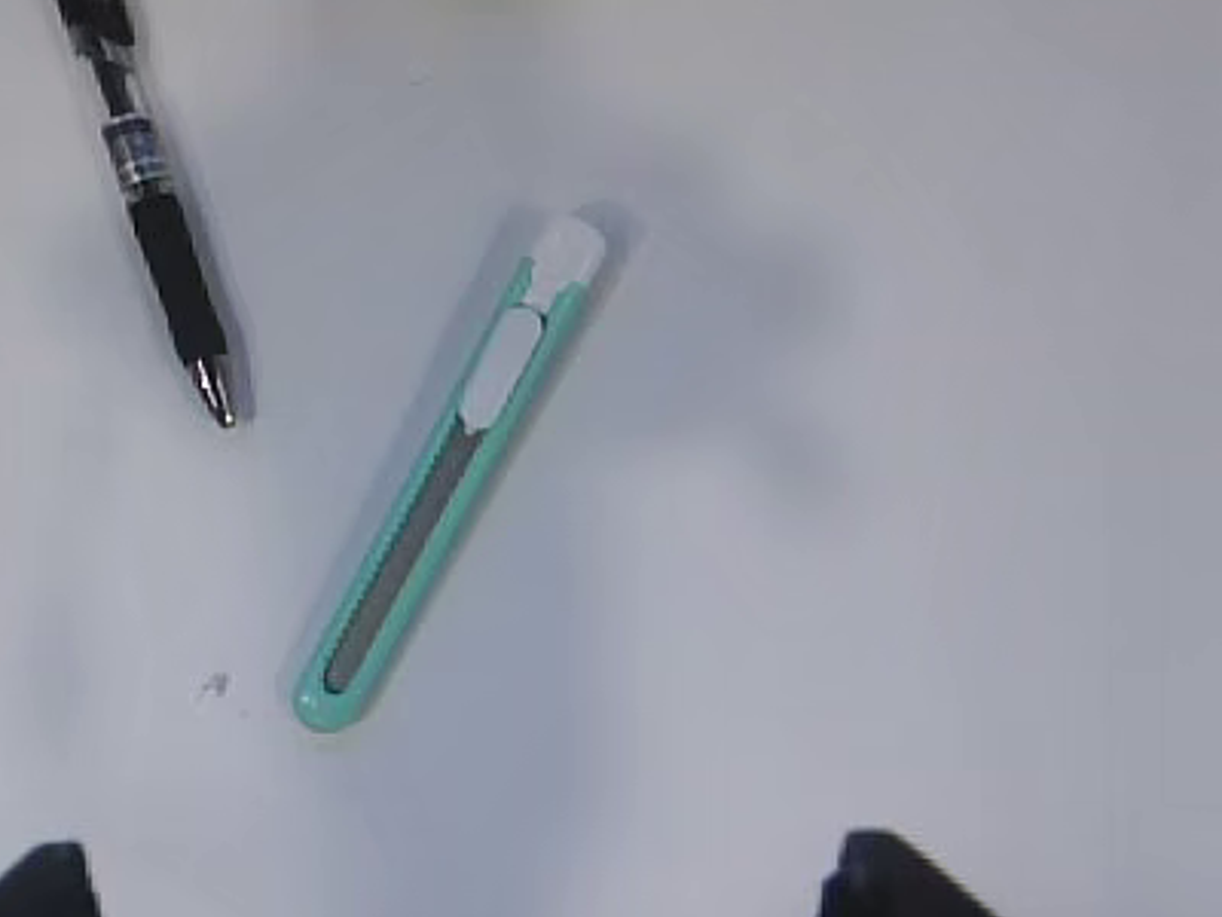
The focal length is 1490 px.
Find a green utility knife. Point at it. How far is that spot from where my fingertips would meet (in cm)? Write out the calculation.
Where the fingertips would meet: at (450, 880), depth ~ 12.1 cm
Green utility knife: at (542, 304), depth ~ 32.7 cm
Forward = object depth - fingertip depth = 32.7 - 12.1 = 20.6 cm
Right of the fingertips ~ 1.8 cm
Down from the fingertips ~ -8.3 cm
Total distance = sqrt(forward**2 + right**2 + down**2) = sqrt(20.6**2 + 1.8**2 + (-8.3)**2) = 22.3 cm
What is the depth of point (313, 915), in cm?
35.0
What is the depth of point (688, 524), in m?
0.335
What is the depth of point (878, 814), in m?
0.331
